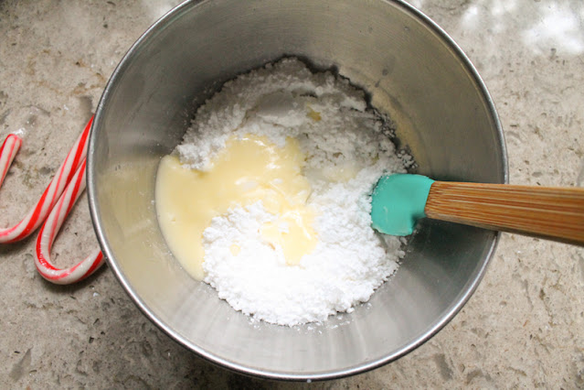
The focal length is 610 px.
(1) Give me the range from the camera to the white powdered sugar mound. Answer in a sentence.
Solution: The camera is 14.6 inches from the white powdered sugar mound.
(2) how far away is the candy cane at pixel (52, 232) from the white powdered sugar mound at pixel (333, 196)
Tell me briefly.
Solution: Around 6.8 inches, point to point.
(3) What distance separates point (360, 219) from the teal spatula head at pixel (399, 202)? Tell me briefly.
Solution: Straight line: 1.2 inches.
